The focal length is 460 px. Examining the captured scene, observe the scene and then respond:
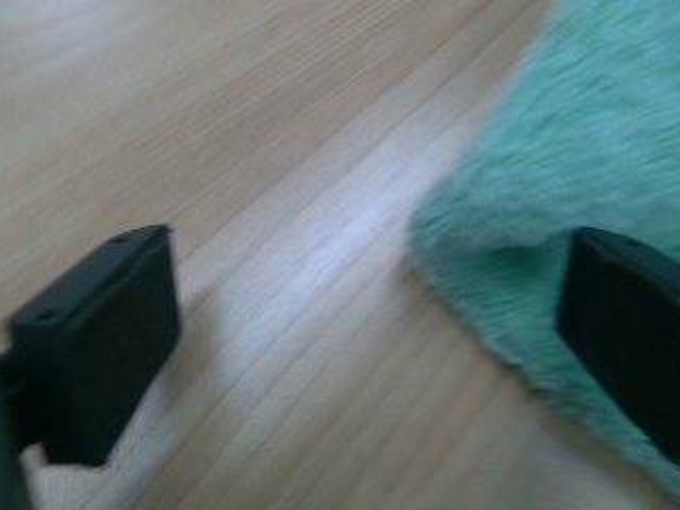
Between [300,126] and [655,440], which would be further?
[300,126]

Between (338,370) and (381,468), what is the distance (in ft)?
0.075

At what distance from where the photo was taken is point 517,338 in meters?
0.098

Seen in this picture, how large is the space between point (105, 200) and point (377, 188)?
0.235 ft

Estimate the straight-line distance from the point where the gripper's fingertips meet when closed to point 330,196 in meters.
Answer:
0.022

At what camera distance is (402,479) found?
0.100 metres

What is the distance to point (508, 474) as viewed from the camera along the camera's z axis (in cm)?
10.2

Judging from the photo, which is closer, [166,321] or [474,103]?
[166,321]

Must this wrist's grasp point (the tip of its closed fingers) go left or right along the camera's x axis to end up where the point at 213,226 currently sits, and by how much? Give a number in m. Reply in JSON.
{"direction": "left", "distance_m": 0.037}

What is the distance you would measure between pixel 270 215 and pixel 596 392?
0.087m

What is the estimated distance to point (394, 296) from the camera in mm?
115

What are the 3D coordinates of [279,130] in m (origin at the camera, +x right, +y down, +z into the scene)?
(-0.017, -0.035, 0.131)

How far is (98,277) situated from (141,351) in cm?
1.6

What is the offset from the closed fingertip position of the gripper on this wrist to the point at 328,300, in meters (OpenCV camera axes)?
(-0.008, 0.016, 0.006)

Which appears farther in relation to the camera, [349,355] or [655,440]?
[349,355]

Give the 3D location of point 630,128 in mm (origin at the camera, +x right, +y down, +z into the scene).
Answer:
(67, -29, 106)

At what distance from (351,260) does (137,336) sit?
5.6 cm

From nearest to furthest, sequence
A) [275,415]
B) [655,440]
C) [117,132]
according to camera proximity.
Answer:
1. [655,440]
2. [275,415]
3. [117,132]

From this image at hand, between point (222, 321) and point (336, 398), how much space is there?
3.2 cm

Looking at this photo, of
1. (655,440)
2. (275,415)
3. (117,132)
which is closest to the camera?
(655,440)

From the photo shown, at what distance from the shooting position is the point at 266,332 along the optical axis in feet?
0.360

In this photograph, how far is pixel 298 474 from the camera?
9.9 cm

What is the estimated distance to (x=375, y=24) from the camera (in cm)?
15.0

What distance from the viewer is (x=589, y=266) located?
3.36 inches

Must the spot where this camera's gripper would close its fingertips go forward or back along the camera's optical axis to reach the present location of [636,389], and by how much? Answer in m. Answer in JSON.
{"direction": "back", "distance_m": 0.033}

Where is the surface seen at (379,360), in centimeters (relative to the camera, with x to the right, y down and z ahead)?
(0.9, 2.5, 10.9)

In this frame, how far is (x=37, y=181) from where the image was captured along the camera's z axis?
120 mm
